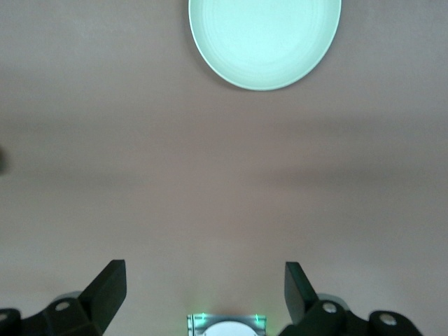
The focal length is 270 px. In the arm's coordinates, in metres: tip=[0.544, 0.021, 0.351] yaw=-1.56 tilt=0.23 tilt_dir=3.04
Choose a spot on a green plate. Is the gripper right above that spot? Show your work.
Green plate: at (262, 45)
Where the gripper would land: (222, 137)
Error right in the image ≈ 0.066 m
Error up in the image ≈ 0.152 m
Image right, in the arm's axes = (cos(yaw), sin(yaw)) = (cos(-1.56), sin(-1.56)) = (0.011, -1.000)
Image up, in the arm's axes = (-sin(yaw), cos(yaw)) = (1.000, 0.011)
Move = error right × image right + error up × image up = 0.066 × (0.011, -1.000) + 0.152 × (1.000, 0.011) = (0.153, -0.064) m
Goal = tip + move = (0.544, 0.021) + (0.153, -0.064) = (0.697, -0.043) m
Length of the move = √(0.153² + (-0.064)²) = 0.166 m
Lined up (within 0.02 m)? 0.166 ≥ 0.02, so no
